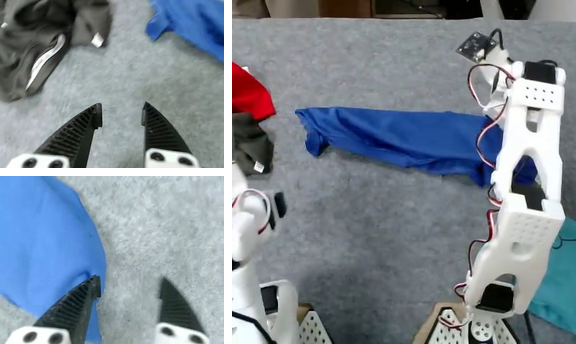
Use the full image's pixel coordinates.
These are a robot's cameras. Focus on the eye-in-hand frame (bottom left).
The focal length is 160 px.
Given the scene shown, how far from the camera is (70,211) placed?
0.151m

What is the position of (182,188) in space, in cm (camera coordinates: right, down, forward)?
(8.5, -8.1, 18.7)

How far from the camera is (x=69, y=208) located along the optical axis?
150 millimetres

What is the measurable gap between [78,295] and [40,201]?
0.095m

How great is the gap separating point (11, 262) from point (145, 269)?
14.9 centimetres

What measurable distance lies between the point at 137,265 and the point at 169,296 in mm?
97

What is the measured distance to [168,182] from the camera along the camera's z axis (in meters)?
0.181

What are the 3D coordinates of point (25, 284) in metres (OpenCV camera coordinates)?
(-0.082, 0.026, 0.156)

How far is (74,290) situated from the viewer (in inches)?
4.26

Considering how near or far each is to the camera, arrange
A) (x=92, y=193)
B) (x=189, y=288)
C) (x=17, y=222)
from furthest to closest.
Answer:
(x=189, y=288) > (x=92, y=193) > (x=17, y=222)

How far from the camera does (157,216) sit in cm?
18.9

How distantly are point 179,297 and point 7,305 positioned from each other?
0.180 m

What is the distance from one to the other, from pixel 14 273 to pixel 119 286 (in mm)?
118

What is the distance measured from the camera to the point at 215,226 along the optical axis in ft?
0.691

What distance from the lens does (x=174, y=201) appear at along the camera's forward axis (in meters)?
0.189

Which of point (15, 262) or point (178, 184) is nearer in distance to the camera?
point (15, 262)

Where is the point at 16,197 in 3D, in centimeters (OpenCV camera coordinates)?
(-8.3, -5.4, 14.3)

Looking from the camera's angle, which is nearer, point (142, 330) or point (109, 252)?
point (109, 252)

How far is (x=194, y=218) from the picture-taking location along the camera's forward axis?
0.201 metres

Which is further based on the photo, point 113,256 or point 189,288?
point 189,288

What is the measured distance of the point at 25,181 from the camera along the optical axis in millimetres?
143

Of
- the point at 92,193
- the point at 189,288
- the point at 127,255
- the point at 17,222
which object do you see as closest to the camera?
the point at 17,222

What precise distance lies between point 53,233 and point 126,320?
15.1 cm
